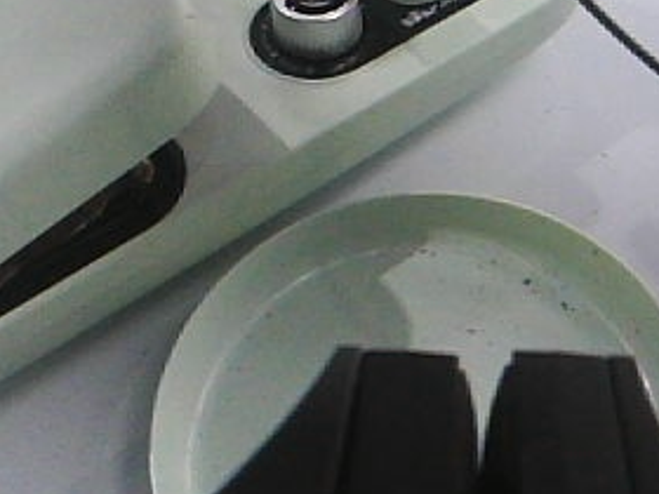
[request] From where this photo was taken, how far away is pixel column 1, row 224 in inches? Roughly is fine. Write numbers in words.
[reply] Fourteen inches.
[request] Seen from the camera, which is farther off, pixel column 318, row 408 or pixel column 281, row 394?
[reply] Pixel column 281, row 394.
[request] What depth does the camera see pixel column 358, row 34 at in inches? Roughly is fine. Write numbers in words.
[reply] Seventeen inches.
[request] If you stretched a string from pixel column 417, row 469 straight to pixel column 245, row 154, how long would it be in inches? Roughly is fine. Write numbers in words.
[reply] Thirteen inches.
